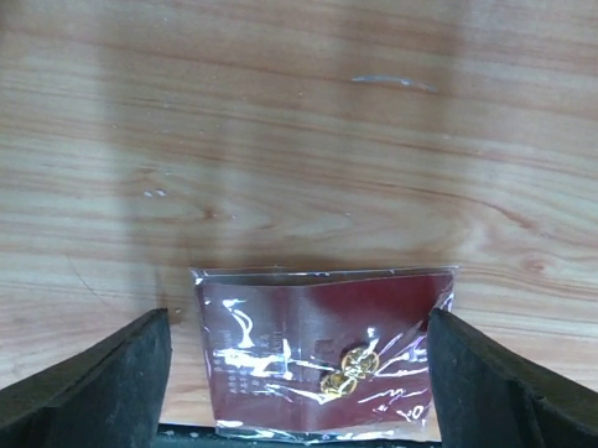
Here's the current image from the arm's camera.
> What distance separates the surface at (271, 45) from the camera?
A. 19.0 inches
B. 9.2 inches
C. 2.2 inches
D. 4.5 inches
D.
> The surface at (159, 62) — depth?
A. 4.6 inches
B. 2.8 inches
A.
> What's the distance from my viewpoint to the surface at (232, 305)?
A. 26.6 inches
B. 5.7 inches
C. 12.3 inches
B.
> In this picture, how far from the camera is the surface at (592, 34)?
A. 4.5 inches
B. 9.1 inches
A.
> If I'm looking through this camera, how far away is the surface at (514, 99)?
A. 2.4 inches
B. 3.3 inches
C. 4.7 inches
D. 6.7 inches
C.
